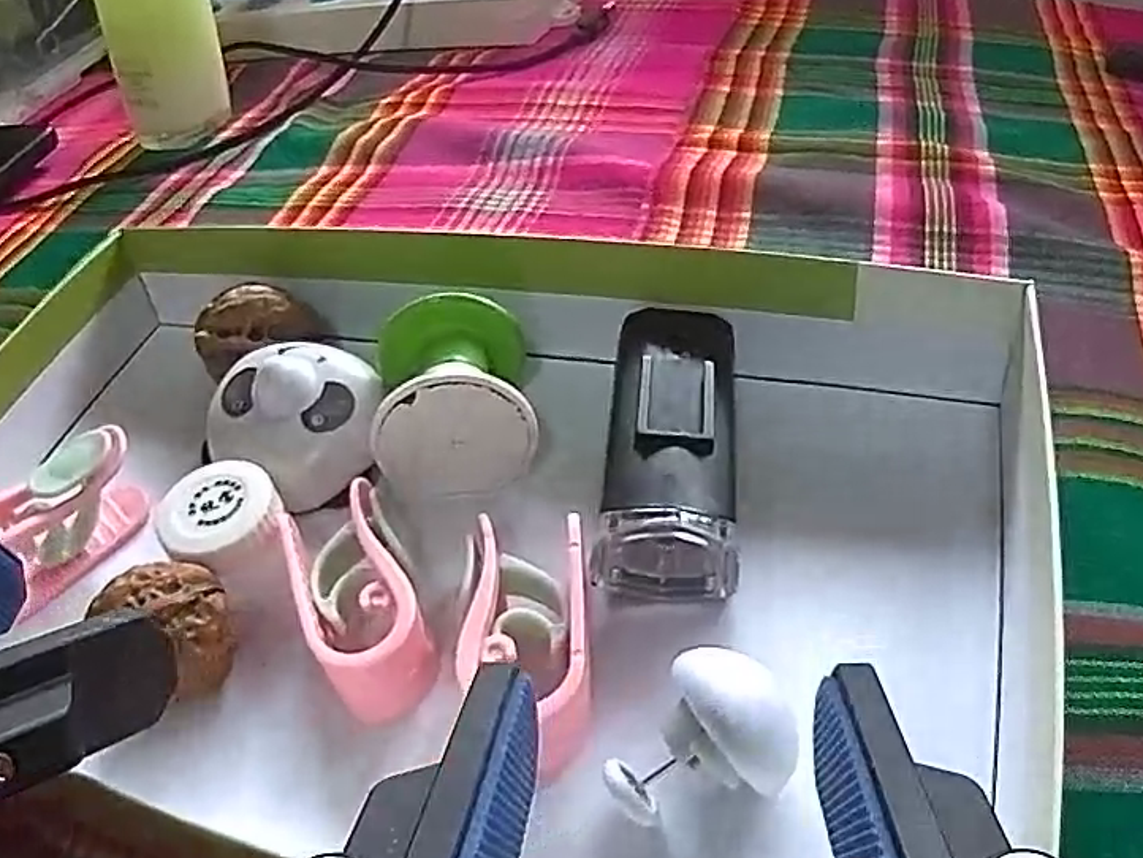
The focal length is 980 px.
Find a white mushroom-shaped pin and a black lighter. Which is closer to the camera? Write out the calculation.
White mushroom-shaped pin: pixel (730, 727), depth ≈ 13.8 cm
Black lighter: pixel (668, 469), depth ≈ 17.7 cm
Comparison: 13.8 < 17.7
Answer: white mushroom-shaped pin
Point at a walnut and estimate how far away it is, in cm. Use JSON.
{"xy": [176, 591], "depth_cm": 16.3}
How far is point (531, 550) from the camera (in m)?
0.19
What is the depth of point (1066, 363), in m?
0.23
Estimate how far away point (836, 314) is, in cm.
20.7
